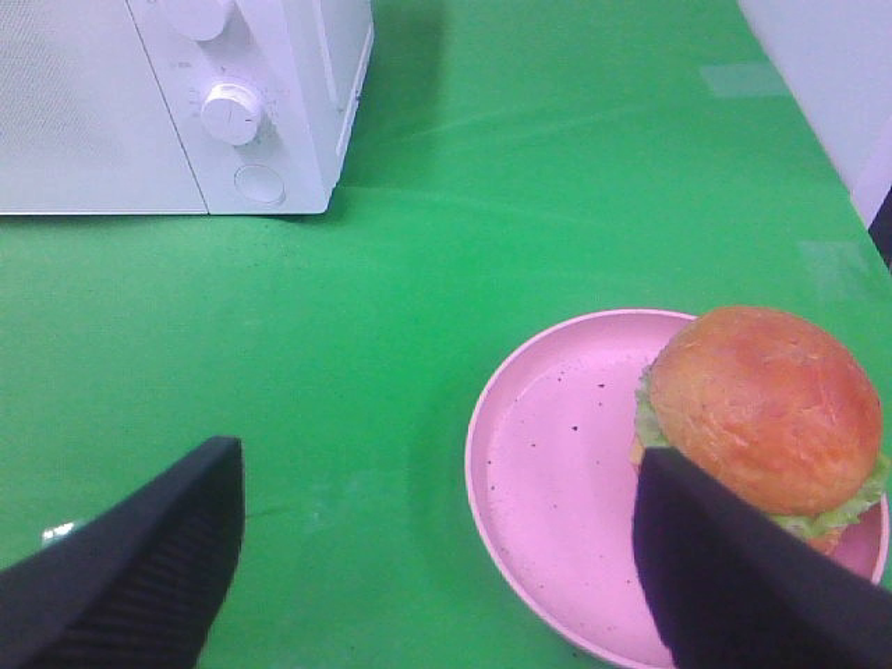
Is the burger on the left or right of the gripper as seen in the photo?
right
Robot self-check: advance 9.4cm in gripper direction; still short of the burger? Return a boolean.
true
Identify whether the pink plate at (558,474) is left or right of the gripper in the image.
right
